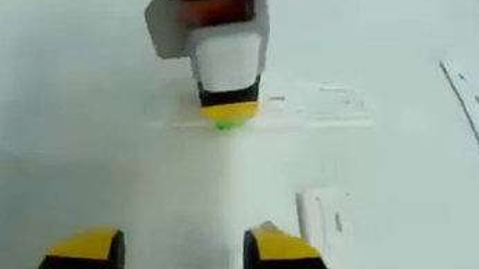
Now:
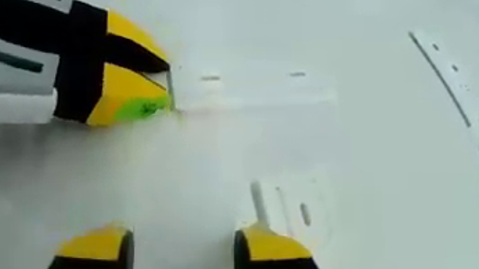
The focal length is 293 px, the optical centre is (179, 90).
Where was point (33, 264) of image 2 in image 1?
hidden
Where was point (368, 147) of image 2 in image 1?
[395, 168]
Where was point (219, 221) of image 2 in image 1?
[268, 222]
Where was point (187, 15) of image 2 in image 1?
hidden
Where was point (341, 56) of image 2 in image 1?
[378, 81]
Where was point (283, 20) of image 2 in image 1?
[329, 42]
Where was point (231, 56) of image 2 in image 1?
[284, 74]
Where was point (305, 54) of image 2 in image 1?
[347, 78]
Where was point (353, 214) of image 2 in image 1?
[377, 225]
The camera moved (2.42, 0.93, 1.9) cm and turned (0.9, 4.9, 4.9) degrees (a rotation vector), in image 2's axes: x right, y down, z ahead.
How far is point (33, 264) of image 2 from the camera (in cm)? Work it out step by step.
Same point in image 1: hidden, so can't triangulate
Depth by eye ≈ 10.8 cm
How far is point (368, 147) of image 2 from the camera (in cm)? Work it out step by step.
Same point in image 1: (395, 168)
Lens distortion: too large to triangulate
Depth by eye ≈ 15.8 cm
